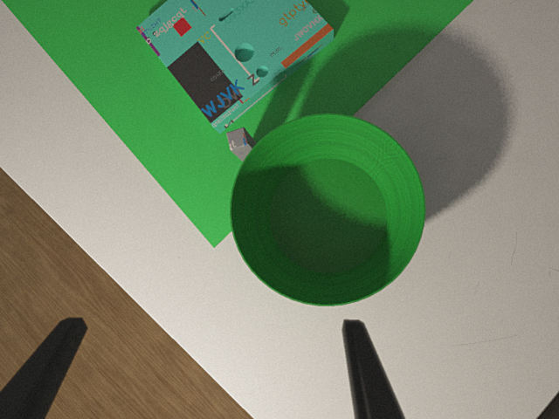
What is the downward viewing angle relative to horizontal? ~78 degrees
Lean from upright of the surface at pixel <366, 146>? ~21 degrees
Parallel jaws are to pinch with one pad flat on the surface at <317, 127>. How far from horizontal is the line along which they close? ~18 degrees
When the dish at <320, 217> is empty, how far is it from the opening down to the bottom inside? ~5.6 centimeters
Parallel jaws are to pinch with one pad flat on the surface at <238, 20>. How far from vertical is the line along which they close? ~0 degrees
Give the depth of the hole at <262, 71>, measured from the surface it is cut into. ~0.5 centimeters
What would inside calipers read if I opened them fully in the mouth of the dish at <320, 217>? ~14.5 centimeters
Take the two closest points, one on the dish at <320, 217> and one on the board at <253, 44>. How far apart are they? ~6.8 centimeters
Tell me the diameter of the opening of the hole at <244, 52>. ~2.0 centimeters
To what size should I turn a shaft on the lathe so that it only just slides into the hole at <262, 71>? ~1.2 centimeters
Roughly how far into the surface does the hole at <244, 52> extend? ~1.0 centimeters
